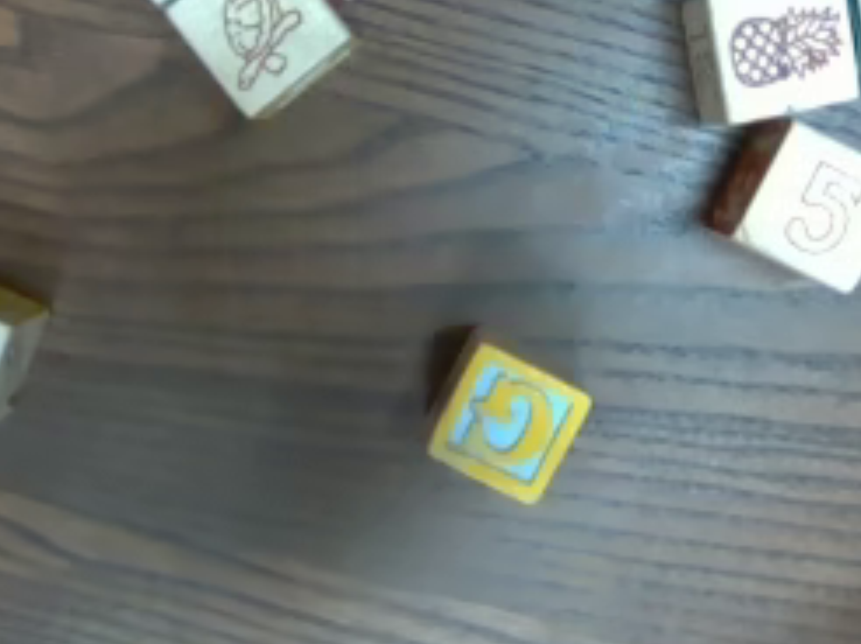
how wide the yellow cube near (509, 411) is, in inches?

1.2

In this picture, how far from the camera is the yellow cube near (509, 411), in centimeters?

26.5

